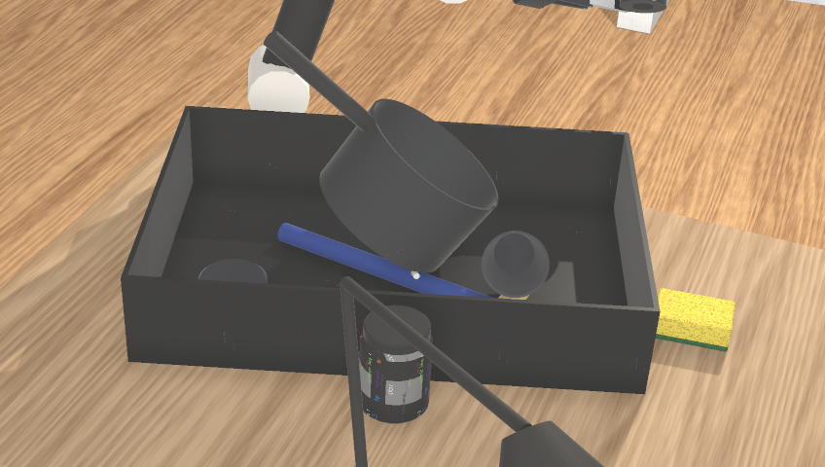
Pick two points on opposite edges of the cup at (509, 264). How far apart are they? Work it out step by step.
True size ≈ 8.1 cm
Opposite edges: (482, 264), (549, 264)
Size in pixels = 549 - 482 = 67 px
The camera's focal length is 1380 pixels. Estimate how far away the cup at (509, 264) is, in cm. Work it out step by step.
Depth = focal length * true size / size in pixels = 1380 * 8.1 / 67 = 166.8 cm
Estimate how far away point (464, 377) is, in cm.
109.8
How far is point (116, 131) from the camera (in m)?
3.873
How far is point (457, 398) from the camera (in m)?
1.571
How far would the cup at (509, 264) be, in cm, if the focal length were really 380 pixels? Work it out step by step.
Depth = focal length * true size / size in pixels = 380 * 8.1 / 67 = 45.9 cm
